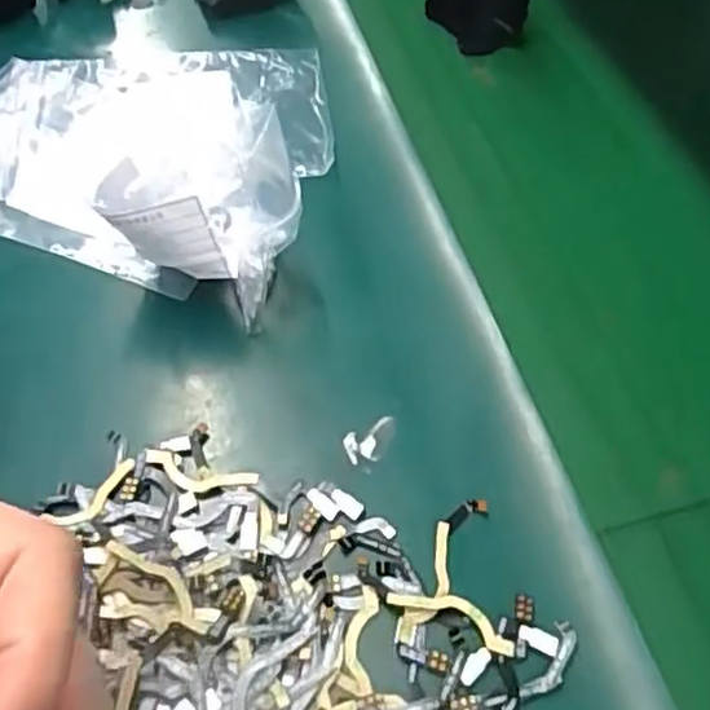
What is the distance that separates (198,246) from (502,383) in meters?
0.12

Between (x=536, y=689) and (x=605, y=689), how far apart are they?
2.0 centimetres

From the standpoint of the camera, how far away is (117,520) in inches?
9.94

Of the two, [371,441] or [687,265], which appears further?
[687,265]

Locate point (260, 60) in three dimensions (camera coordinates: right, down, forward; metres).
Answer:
(-0.048, -0.151, 0.383)

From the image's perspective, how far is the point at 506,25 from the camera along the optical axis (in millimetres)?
430

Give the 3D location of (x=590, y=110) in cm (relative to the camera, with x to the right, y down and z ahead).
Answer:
(11.6, -12.2, 37.8)

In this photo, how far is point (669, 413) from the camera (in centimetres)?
29.7

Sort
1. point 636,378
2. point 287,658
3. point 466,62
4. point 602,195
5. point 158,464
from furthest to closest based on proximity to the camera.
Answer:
point 466,62, point 602,195, point 636,378, point 158,464, point 287,658

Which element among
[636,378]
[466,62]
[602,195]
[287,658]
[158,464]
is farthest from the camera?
[466,62]

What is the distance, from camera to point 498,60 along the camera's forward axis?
0.41 m

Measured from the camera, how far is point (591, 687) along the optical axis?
0.24m

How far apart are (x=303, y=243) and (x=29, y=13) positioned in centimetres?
22.6

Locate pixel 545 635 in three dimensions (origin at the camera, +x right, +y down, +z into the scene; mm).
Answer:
(54, 78, 241)

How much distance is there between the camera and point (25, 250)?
0.32m

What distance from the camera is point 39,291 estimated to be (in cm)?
30.8

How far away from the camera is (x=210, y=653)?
0.23 metres

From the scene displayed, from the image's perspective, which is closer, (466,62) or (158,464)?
(158,464)

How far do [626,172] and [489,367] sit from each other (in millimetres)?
138

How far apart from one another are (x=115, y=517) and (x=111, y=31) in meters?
0.28

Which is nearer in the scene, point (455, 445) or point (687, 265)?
point (455, 445)

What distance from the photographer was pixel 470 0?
42.6cm

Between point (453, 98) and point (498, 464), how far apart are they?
208 mm
